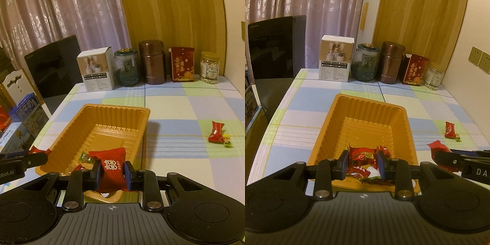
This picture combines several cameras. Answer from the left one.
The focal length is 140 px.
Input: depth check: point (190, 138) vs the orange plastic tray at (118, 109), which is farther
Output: the orange plastic tray at (118, 109)
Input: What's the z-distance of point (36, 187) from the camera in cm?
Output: ~6.7cm
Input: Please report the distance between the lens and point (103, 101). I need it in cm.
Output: ~57.1cm
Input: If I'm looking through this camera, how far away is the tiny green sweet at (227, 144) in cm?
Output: ~30.0cm
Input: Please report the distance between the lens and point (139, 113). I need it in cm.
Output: ~39.2cm
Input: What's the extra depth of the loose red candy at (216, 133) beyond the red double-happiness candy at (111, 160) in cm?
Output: ~18.3cm
